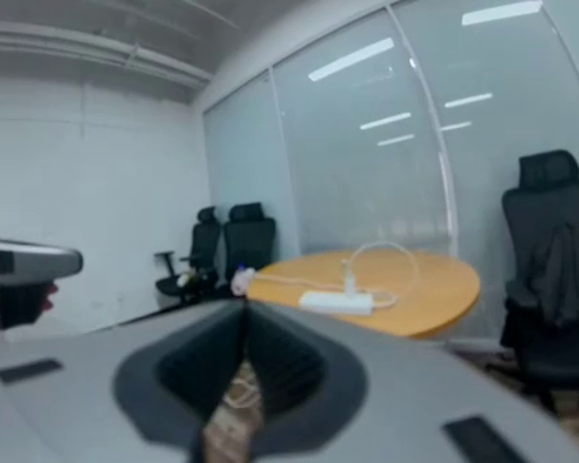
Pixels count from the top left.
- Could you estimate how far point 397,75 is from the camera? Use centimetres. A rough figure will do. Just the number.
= 108
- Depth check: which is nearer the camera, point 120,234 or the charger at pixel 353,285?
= charger at pixel 353,285
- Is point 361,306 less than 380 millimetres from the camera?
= No.
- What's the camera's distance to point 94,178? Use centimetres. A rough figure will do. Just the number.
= 138
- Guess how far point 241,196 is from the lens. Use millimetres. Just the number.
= 1995
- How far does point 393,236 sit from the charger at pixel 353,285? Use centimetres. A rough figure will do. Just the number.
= 82
